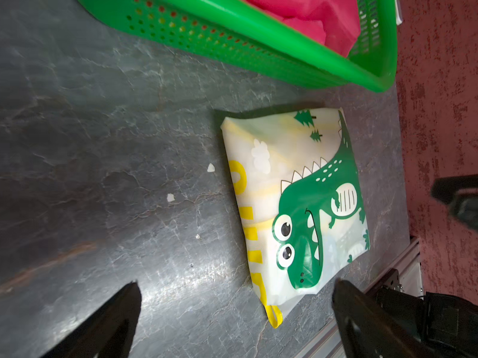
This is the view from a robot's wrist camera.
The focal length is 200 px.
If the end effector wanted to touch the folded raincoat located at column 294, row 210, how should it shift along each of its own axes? The gripper should go 6.3 cm to the right, 4.2 cm down and 11.9 cm forward.
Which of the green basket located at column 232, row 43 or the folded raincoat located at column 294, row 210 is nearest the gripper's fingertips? The folded raincoat is nearest.
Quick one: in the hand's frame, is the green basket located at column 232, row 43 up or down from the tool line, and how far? In the tool frame, the vertical correction needed to align with the green basket located at column 232, row 43 is 10.6 cm up.
